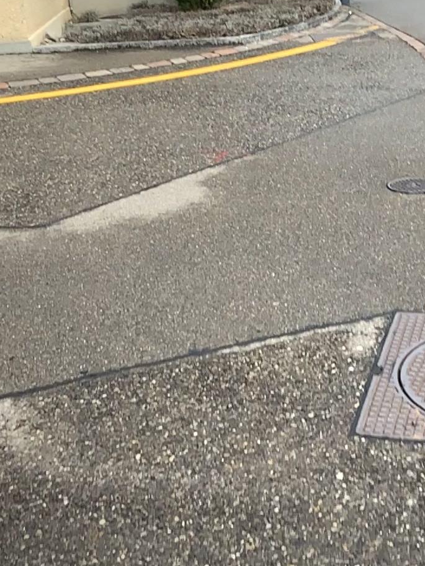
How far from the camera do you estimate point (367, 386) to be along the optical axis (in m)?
3.04

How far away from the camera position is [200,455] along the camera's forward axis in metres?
2.76

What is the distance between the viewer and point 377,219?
4291 millimetres

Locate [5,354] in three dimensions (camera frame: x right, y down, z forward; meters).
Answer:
(-0.69, 0.23, 3.41)

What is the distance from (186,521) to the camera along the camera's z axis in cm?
251

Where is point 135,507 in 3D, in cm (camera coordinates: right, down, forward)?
(-19, 56, 259)

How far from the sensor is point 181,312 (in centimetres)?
360

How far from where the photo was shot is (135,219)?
457cm

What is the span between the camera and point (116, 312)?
3.64 metres

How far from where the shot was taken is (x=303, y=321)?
3.47 metres

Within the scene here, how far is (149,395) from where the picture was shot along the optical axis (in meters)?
3.10

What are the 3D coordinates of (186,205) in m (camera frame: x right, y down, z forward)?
(-0.12, -0.37, 4.74)
